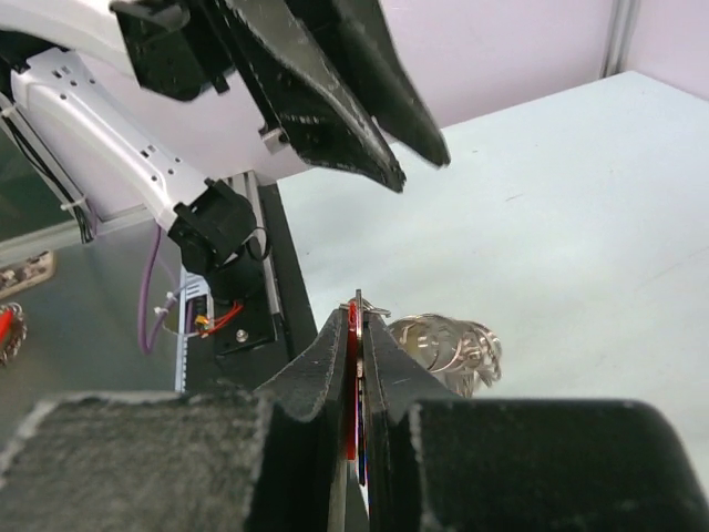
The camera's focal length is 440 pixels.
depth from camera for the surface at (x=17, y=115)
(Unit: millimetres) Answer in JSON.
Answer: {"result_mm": 608}
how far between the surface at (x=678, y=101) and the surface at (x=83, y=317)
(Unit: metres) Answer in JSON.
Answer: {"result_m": 0.967}
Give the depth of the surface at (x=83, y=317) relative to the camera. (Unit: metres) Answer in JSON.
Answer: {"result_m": 0.582}
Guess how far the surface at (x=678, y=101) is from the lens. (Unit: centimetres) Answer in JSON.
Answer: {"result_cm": 70.3}
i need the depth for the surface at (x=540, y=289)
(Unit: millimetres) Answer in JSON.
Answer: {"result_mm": 477}
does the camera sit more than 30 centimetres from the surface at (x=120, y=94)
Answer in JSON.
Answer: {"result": true}
